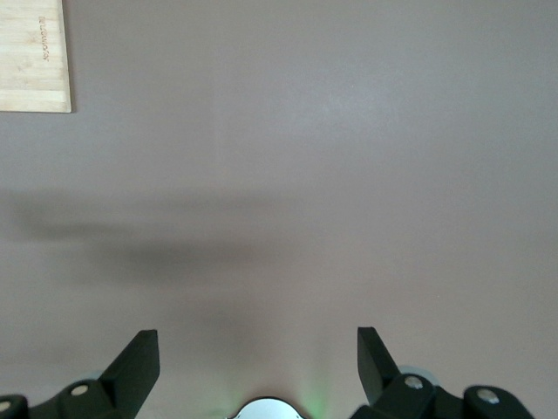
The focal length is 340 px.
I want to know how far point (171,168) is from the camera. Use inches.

24.5 in

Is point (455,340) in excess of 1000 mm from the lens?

no

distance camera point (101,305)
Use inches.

26.7 in

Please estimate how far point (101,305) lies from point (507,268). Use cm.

80.0 cm

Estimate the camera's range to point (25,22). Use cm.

57.9 cm

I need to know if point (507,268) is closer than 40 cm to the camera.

no

